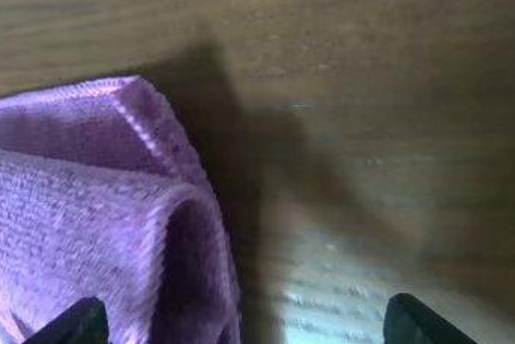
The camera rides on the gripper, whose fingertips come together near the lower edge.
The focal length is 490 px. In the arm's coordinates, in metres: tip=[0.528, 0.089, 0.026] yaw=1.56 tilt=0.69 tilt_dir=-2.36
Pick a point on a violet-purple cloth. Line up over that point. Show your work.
Violet-purple cloth: pixel (20, 203)
Spot straight below the gripper: (306, 296)
Error right in the picture ≈ -0.076 m
Error up in the picture ≈ 0.022 m
Picture right, in the arm's axes = (cos(yaw), sin(yaw)) = (cos(1.56), sin(1.56)) = (0.011, 1.000)
Picture up, in the arm's axes = (-sin(yaw), cos(yaw)) = (-1.000, 0.011)
Move = error right × picture right + error up × picture up = -0.076 × (0.011, 1.000) + 0.022 × (-1.000, 0.011) = (-0.023, -0.076) m
New position = tip + move = (0.528, 0.089) + (-0.023, -0.076) = (0.505, 0.013) m
Distance to move = √((-0.023)² + (-0.076)²) = 0.079 m
Lined up before the move (within 0.02 m)? 0.079 ≥ 0.02, so no
